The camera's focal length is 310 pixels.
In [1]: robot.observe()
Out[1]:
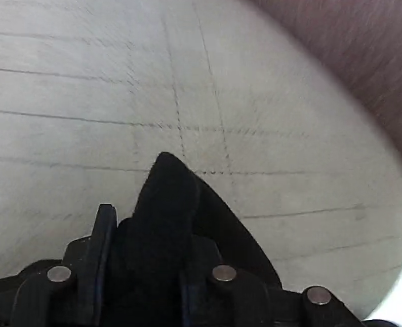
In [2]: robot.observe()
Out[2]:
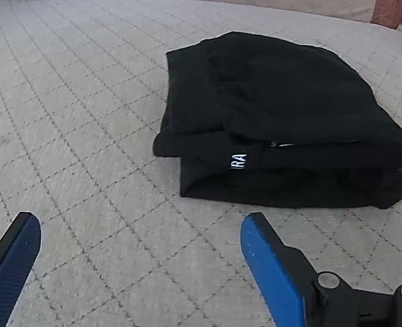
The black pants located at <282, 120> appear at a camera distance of 19.7 cm.
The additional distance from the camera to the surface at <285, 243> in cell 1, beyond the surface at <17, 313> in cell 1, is 18.8 cm.
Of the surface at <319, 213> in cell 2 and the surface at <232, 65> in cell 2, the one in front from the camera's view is the surface at <319, 213> in cell 2.
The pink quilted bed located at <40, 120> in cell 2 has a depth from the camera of 25.8 cm.
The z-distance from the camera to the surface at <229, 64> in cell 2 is 26.2 cm.
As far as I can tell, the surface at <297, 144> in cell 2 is 19.2 cm from the camera.
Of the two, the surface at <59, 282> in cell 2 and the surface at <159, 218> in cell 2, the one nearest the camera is the surface at <59, 282> in cell 2.
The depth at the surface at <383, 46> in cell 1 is 30.9 cm.
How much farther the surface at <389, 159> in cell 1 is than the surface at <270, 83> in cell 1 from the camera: 4.9 cm.
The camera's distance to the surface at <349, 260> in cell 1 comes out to 27.1 cm.
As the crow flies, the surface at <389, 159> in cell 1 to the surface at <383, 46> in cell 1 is 13.7 cm.
